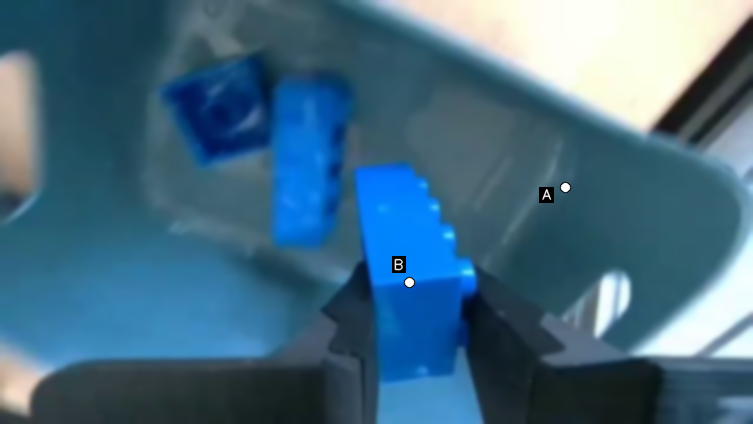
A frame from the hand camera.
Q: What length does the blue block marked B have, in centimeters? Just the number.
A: 6.1
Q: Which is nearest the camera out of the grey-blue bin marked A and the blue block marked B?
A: blue block
